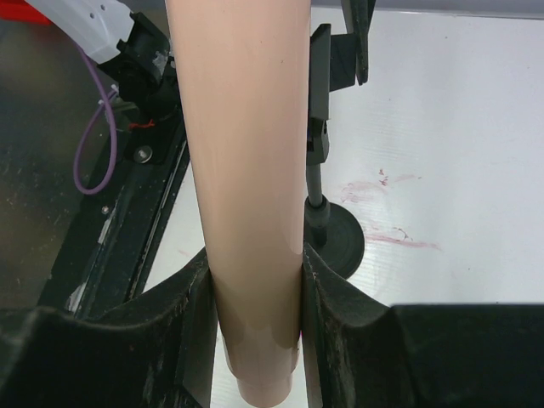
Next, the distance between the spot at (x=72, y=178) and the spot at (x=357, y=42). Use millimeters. 506 mm.
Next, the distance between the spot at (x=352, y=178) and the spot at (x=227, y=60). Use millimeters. 404 mm.
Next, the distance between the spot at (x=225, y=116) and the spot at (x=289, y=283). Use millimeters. 58 mm.
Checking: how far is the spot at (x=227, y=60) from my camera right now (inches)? 2.8 in.
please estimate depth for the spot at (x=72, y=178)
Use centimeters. 52.3 cm.
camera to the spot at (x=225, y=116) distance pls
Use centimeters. 7.6 cm.
